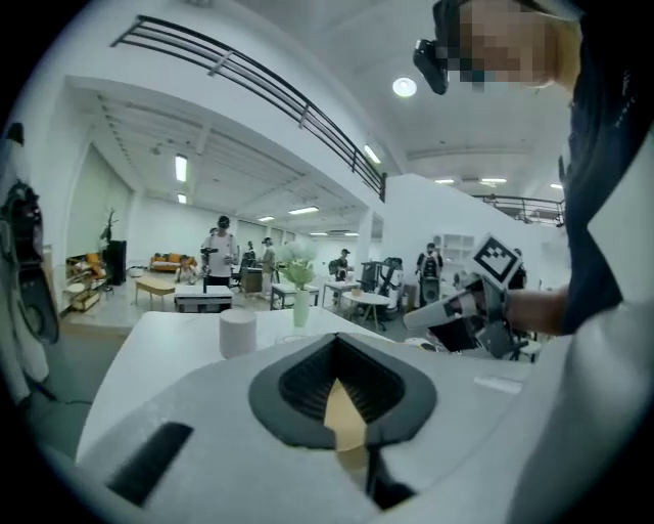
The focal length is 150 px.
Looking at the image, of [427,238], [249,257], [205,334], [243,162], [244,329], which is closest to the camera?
[244,329]

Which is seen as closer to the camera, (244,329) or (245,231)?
(244,329)

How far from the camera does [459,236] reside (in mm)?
2838

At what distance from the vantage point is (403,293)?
3.404m

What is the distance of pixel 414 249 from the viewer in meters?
3.502

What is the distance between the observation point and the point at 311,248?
481 millimetres

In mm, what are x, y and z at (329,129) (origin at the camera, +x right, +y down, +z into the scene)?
(-36, -2385, 2358)

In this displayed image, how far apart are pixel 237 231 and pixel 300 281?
5.768m

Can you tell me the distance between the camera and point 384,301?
1.510m

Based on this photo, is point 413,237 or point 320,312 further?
point 413,237

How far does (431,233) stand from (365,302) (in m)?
2.994

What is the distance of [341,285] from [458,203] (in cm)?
332.2

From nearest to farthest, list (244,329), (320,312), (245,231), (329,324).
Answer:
(244,329) → (329,324) → (320,312) → (245,231)

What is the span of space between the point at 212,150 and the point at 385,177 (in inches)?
174.00

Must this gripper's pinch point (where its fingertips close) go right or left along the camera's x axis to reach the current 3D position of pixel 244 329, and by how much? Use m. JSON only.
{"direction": "left", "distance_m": 0.181}

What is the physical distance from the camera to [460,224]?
2.845 meters

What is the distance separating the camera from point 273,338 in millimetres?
384

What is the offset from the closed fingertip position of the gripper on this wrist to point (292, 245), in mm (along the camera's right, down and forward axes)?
(-130, -96, 366)

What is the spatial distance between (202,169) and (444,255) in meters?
5.730

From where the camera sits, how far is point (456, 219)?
2915mm

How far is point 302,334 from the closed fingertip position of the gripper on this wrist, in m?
0.392

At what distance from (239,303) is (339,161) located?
3.667m

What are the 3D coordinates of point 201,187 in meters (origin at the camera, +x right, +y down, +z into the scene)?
(-3.679, -2.009, 3.381)

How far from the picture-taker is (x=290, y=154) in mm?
1878

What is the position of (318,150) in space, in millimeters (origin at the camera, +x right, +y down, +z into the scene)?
(-209, -1707, 2150)

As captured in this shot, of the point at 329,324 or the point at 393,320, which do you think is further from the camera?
the point at 393,320

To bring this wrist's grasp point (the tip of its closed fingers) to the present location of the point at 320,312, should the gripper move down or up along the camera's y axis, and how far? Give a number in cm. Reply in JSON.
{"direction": "down", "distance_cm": 18.9}
